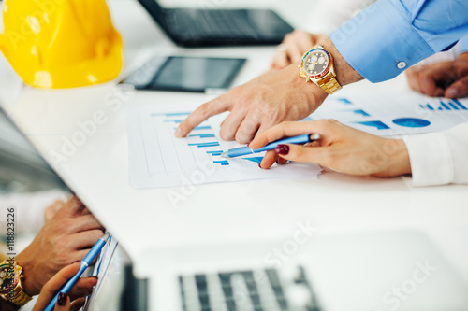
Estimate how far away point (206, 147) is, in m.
0.704
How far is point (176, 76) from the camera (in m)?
1.104
